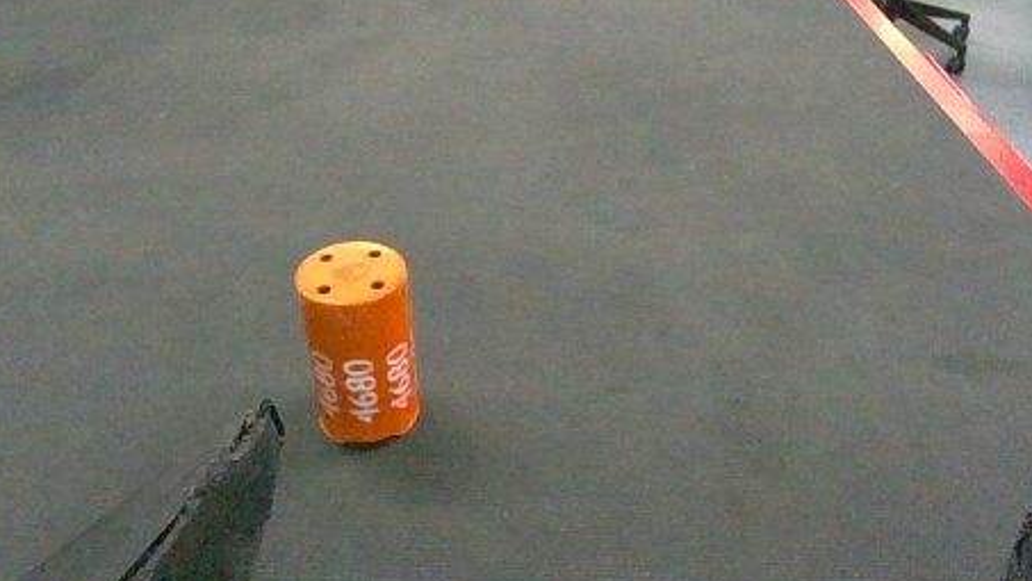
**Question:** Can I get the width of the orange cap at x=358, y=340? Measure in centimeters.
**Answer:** approximately 4.3cm

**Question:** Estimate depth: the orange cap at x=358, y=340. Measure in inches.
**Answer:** approximately 14.5in

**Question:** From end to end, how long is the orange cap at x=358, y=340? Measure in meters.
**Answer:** approximately 0.088m

